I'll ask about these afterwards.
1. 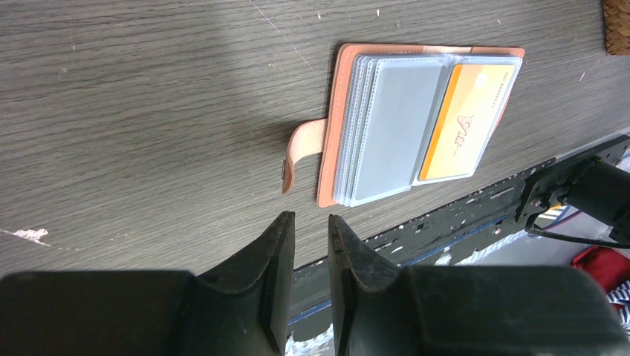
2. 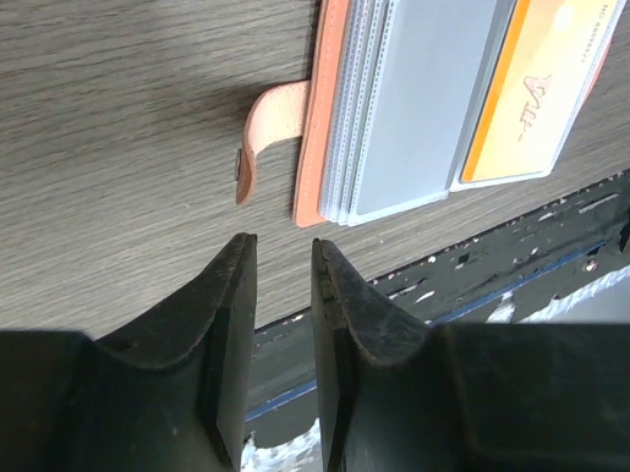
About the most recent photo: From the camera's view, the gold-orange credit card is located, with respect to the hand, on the right.
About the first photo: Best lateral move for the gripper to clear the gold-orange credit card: left.
